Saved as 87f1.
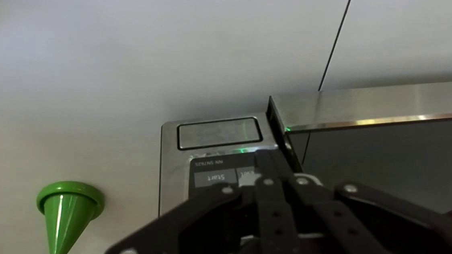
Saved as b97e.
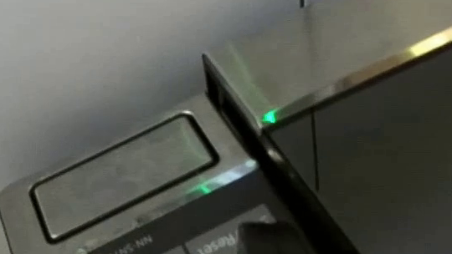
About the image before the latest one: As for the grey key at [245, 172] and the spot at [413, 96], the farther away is the spot at [413, 96].
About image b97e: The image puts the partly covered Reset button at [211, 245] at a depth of 190 mm.
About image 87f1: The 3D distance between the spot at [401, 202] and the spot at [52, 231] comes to 309 mm.
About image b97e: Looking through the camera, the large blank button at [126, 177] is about 211 mm away.
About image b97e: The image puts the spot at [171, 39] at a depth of 242 mm.
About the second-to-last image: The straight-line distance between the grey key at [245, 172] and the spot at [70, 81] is 155 mm.
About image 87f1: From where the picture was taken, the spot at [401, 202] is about 112 mm away.
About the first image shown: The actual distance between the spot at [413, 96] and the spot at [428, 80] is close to 64 mm.
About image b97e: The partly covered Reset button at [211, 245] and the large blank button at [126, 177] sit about 42 mm from each other.
